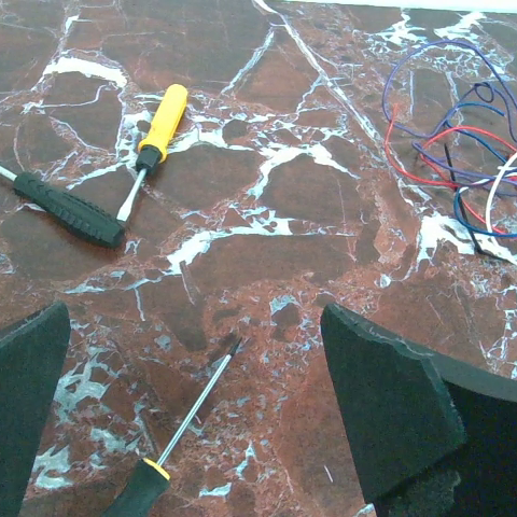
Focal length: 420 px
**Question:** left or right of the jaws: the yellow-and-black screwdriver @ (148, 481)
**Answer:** left

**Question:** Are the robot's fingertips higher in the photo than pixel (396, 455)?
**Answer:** yes

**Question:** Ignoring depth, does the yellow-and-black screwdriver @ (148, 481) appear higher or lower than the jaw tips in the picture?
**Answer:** lower

